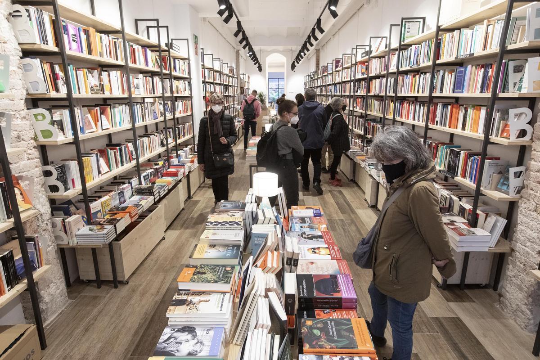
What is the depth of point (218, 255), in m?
2.12
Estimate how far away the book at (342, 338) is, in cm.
159.2
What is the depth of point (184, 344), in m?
1.48
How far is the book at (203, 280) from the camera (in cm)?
182.0
